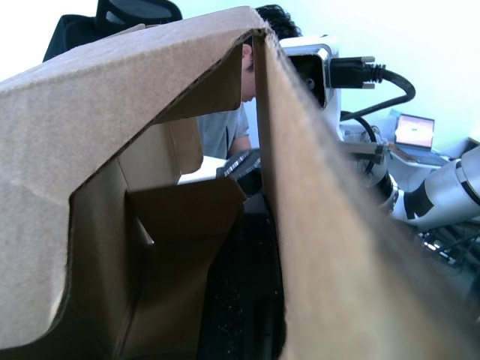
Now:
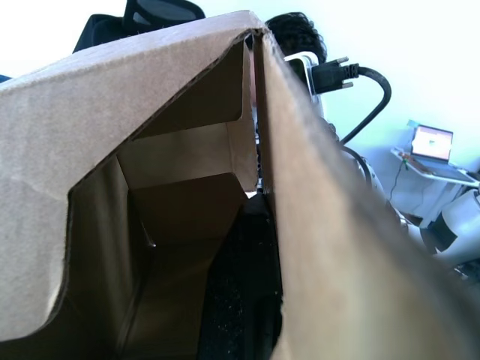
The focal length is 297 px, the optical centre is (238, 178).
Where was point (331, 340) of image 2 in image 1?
out of view
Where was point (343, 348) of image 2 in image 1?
out of view
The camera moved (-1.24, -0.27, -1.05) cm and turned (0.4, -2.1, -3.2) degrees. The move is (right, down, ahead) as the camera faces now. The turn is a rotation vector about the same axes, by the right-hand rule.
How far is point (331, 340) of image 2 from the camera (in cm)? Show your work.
Same point in image 1: out of view, so can't triangulate
Depth by eye ≈ 4.6 cm
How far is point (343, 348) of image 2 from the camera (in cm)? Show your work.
Same point in image 1: out of view, so can't triangulate
Depth by eye ≈ 4.3 cm
